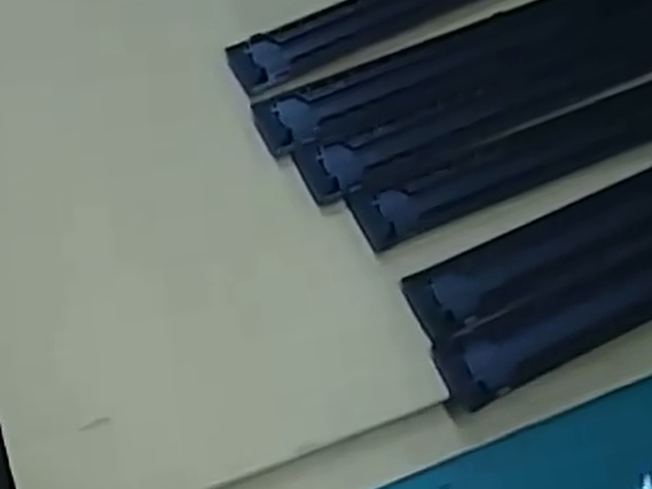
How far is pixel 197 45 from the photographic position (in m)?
0.379

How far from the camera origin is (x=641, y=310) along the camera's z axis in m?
0.338

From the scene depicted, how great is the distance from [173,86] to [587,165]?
0.558ft

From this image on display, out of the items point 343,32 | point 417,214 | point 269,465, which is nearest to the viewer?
point 269,465

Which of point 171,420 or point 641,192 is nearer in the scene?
point 171,420

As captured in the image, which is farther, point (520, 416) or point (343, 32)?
point (343, 32)

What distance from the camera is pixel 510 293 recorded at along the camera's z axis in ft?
1.107

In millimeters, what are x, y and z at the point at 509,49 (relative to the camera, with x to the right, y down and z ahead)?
(78, -83, 392)

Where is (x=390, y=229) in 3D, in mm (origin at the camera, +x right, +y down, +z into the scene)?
(24, -6, 343)

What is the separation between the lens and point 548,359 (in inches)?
13.02

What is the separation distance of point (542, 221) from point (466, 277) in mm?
43

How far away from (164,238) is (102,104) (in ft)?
0.226

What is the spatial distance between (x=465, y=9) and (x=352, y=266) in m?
0.133

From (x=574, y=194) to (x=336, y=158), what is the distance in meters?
0.095

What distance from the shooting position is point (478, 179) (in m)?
0.357

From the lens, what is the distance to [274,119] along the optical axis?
14.25 inches

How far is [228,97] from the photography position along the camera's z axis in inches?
14.52

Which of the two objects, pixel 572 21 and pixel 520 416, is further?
pixel 572 21

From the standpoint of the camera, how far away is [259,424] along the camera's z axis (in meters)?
0.316

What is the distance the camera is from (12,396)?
1.017ft

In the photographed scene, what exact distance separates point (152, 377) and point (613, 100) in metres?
0.219

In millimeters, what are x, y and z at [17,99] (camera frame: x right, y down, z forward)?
(-125, -59, 367)

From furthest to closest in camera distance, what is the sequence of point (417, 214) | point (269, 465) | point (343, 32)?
1. point (343, 32)
2. point (417, 214)
3. point (269, 465)
